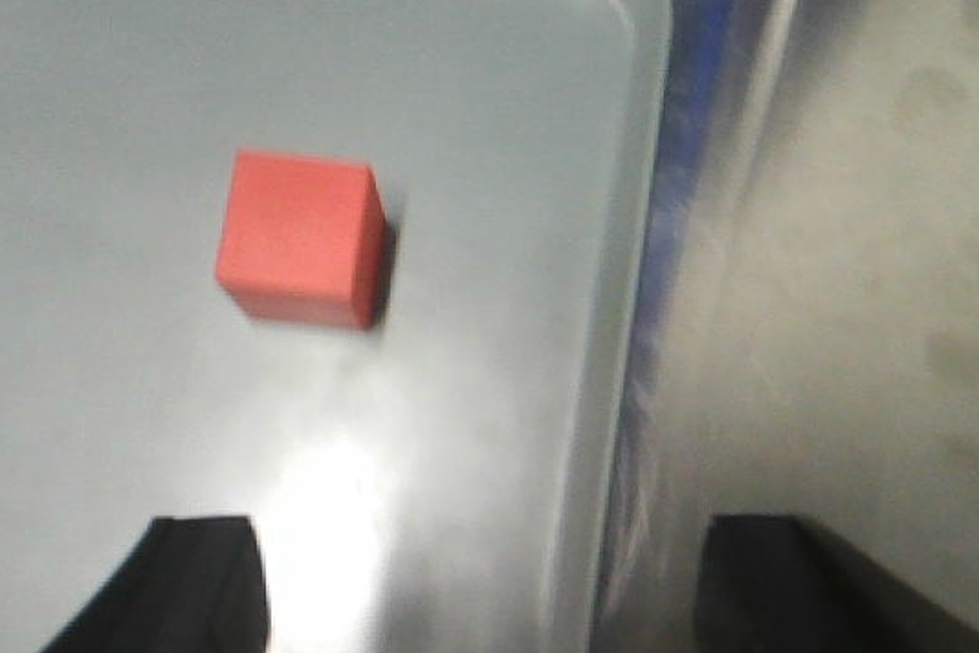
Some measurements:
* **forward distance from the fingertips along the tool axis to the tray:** 18.2 cm.
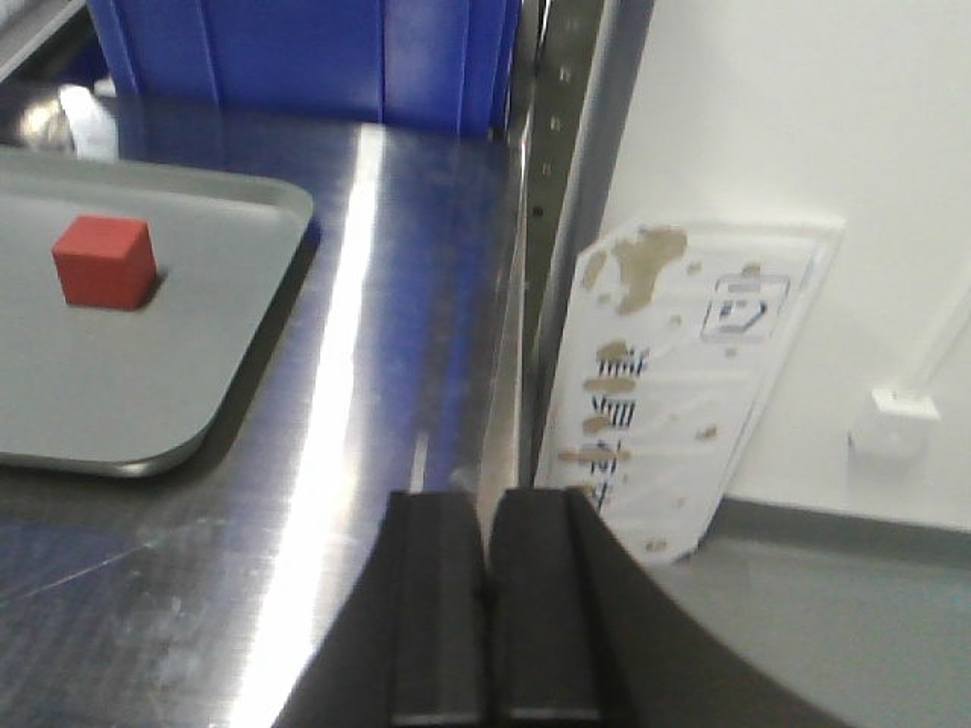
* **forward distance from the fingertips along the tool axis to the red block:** 24.9 cm.
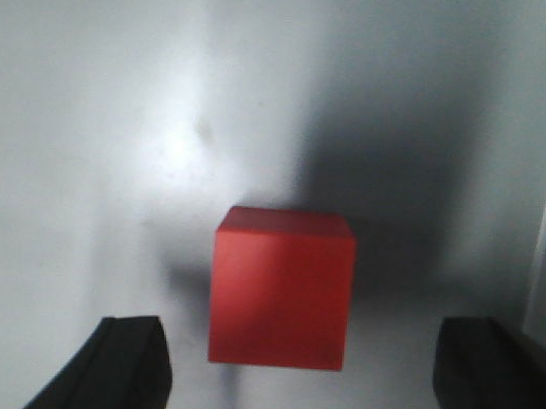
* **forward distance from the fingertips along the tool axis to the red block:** 1.2 cm.
